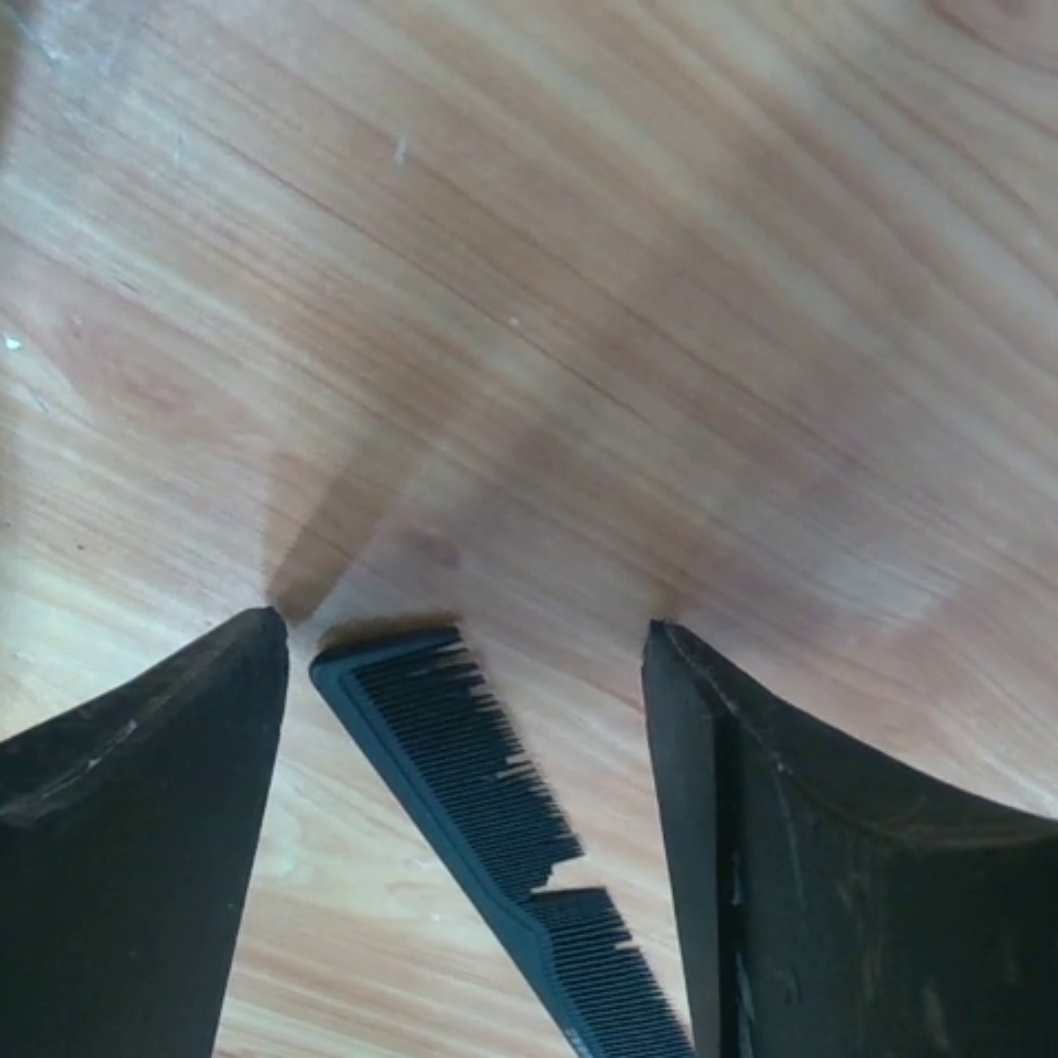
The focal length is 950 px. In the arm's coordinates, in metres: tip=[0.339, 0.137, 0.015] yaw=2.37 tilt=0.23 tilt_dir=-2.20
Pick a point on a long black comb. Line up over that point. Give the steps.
Long black comb: at (413, 704)
Going straight down, the gripper lands at: (460, 627)
Error right in the image ~ -0.009 m
Error up in the image ~ -0.018 m
Image right, in the arm's axes = (cos(yaw), sin(yaw)) = (cos(2.37), sin(2.37)) = (-0.717, 0.697)
Image up, in the arm's axes = (-sin(yaw), cos(yaw)) = (-0.697, -0.717)
Move = error right * image right + error up * image up = -0.009 * (-0.717, 0.697) + (-0.018) * (-0.697, -0.717) = (0.019, 0.007) m
Target = tip + move = (0.339, 0.137) + (0.019, 0.007) = (0.358, 0.144) m
Length of the move = sqrt(0.019**2 + 0.007**2) = 0.02025 m
Lined up already (within 0.02 m)? 0.02025 >= 0.02, so no
